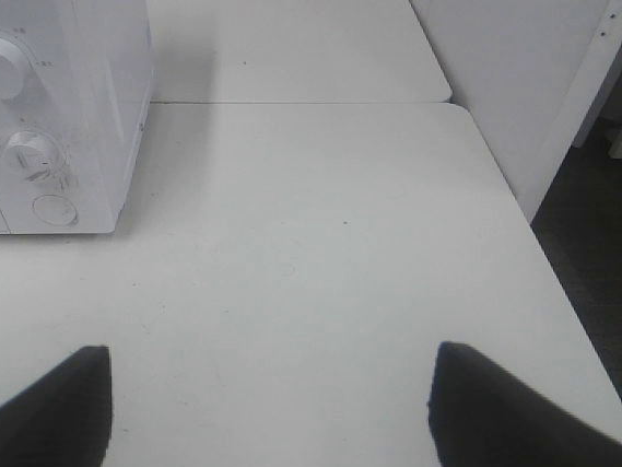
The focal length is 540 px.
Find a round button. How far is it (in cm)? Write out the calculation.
Position in the image: (55, 210)
Endpoints: (34, 210), (75, 210)
Size in pixels = 75 − 34 = 41 px
Physical size ≈ 3.5 cm
Distance from the camera = focal length × physical size ÷ size in pixels = 540 × 3.5 ÷ 41 = 46.1 cm
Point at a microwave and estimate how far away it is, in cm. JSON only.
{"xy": [37, 88], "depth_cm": 39.1}
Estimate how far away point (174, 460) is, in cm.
37.2
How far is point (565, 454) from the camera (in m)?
0.08
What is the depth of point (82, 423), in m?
0.10
